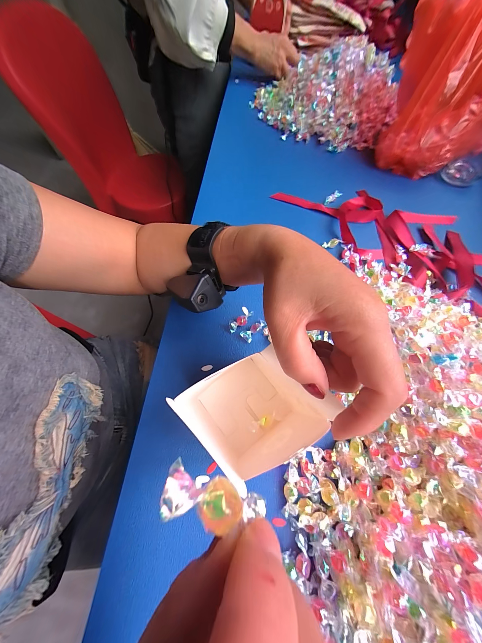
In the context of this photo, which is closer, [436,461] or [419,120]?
[436,461]

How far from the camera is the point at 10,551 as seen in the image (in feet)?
0.535

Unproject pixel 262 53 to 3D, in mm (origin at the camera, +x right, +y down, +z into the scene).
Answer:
(52, -647, 516)

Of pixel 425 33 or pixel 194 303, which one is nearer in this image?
pixel 194 303

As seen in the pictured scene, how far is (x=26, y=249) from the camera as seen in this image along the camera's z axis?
17.7cm

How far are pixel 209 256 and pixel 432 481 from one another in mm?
295

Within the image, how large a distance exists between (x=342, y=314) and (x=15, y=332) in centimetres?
25.4

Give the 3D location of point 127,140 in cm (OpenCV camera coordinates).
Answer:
(-48.2, -76.8, 90.8)

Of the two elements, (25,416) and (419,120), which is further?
(419,120)

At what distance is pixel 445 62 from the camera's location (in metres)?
0.323

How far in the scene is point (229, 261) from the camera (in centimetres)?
19.7

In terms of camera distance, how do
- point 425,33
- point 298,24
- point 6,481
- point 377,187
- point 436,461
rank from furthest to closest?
point 298,24 → point 377,187 → point 425,33 → point 436,461 → point 6,481

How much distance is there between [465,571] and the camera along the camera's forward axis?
6.68 inches

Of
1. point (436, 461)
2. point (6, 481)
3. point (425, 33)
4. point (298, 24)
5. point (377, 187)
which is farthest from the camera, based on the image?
point (298, 24)

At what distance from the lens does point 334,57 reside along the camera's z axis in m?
0.447

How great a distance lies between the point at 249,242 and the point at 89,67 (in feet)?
3.729

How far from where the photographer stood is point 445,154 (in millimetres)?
386

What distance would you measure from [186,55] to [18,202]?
57.7cm

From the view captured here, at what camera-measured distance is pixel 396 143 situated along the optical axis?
395 mm

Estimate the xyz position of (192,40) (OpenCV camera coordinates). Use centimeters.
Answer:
(-9.8, -57.3, 43.6)

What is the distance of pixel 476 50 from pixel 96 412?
72.4 cm

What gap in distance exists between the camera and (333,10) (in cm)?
61.1

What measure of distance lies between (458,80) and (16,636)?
206.0 cm
